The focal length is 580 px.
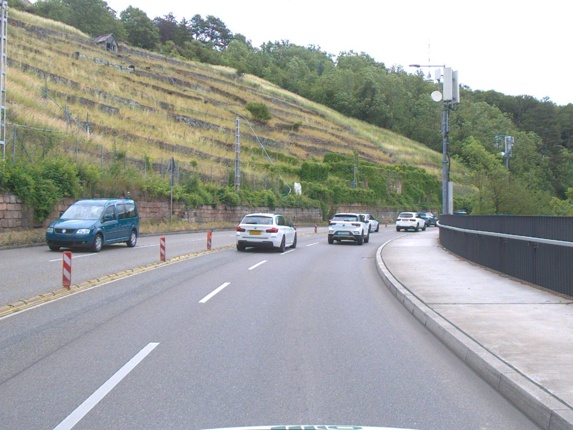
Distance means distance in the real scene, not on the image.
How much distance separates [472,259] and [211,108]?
6339 centimetres

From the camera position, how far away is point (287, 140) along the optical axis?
77.5 meters

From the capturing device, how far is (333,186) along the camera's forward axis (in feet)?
225

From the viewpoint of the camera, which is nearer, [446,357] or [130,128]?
[446,357]

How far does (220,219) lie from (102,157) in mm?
10630

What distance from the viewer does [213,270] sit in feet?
50.5

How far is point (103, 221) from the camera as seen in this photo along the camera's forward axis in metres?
20.8

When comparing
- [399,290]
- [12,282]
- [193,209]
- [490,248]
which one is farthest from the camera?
[193,209]

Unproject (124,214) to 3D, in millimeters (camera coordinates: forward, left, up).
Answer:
(22221, 6216, 11)

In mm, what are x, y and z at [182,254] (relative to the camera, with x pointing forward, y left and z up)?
(20261, 3648, -1325)

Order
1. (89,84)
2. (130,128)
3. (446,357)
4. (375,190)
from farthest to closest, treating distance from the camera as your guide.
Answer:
(375,190), (89,84), (130,128), (446,357)

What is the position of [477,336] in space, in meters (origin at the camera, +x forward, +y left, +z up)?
(6.67, -2.20, -1.33)

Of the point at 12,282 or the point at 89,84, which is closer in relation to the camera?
the point at 12,282

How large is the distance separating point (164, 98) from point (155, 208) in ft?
135

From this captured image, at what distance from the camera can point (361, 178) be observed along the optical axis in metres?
77.0

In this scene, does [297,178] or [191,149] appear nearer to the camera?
[191,149]

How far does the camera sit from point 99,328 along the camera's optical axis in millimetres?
7761

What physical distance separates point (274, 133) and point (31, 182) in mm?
55614

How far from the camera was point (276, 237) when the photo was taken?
2164 centimetres

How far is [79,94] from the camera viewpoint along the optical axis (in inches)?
2296

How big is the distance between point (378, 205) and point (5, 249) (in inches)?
2413

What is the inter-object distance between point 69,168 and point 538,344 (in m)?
22.3

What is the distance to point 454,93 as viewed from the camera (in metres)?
35.0
